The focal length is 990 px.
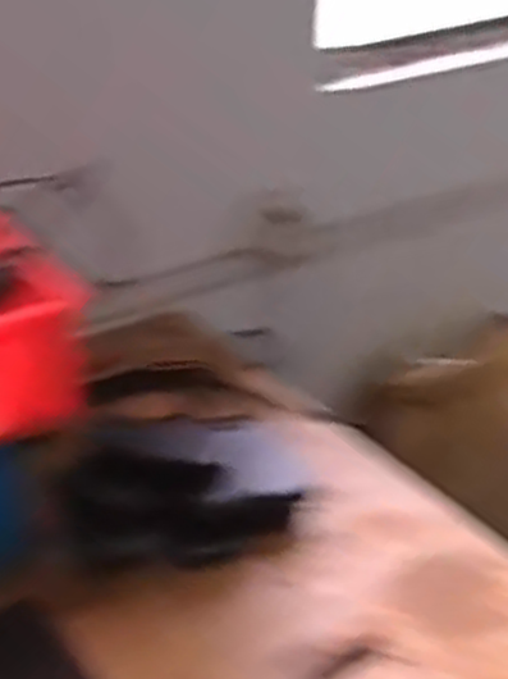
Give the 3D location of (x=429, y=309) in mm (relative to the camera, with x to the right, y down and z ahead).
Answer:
(384, -62, 2256)

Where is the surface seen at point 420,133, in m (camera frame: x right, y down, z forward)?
(0.304, -0.376, 1.928)

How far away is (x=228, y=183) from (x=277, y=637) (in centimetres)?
97.2

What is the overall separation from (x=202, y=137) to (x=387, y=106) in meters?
0.396

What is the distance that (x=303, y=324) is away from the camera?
2145mm

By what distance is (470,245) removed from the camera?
7.150 feet

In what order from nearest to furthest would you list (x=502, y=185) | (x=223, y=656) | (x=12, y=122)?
1. (x=223, y=656)
2. (x=12, y=122)
3. (x=502, y=185)

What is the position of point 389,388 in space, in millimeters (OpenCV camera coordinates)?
(221, 83, 1653)

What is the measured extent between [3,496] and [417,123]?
4.029ft

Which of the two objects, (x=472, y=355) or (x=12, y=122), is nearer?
(x=12, y=122)

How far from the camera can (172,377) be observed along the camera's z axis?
4.335 ft

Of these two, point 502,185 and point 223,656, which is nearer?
point 223,656

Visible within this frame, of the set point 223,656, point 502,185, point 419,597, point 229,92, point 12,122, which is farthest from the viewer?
point 502,185

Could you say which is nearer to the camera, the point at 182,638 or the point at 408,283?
the point at 182,638

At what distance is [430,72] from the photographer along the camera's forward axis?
70.50 inches

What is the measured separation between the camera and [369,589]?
99.9 centimetres

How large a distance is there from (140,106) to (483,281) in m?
1.042

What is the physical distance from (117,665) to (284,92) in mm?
1066

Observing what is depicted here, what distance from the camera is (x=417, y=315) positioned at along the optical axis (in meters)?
2.257

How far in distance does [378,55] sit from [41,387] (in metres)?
1.000

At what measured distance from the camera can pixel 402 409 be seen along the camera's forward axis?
5.406 feet

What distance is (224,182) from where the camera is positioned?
5.621ft

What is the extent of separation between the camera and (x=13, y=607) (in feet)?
3.131
